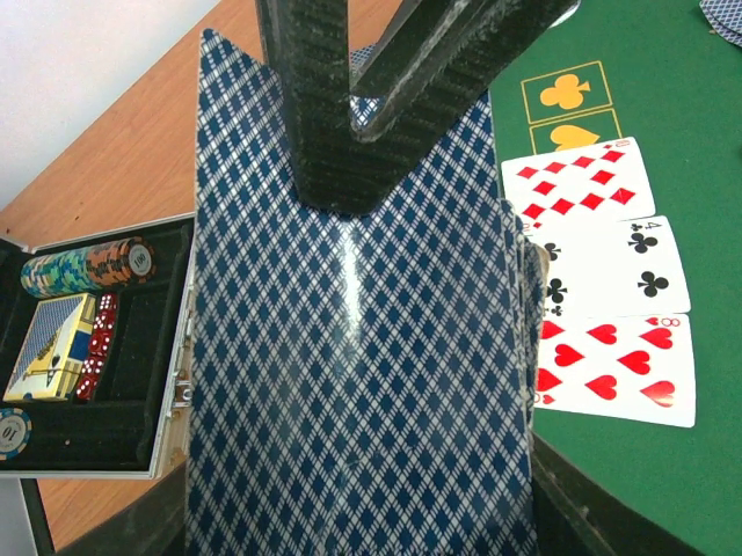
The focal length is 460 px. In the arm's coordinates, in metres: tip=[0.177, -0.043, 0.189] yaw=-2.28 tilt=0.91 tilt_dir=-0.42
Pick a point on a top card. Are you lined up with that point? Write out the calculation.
Top card: at (596, 182)
Spot straight below the gripper: (373, 445)
Error right in the image ≈ 0.088 m
Error up in the image ≈ 0.169 m
Image right, in the arm's axes = (cos(yaw), sin(yaw)) = (cos(-2.28), sin(-2.28)) = (-0.651, -0.759)
Image up, in the arm's axes = (-sin(yaw), cos(yaw)) = (0.759, -0.651)
Move = error right · image right + error up · image up = 0.088 · (-0.651, -0.759) + 0.169 · (0.759, -0.651) = (0.071, -0.177) m
New position = tip + move = (0.177, -0.043) + (0.071, -0.177) = (0.248, -0.220) m
Distance to move = √(0.071² + (-0.177)²) = 0.191 m
Lined up (within 0.02 m)? 0.191 ≥ 0.02, so no
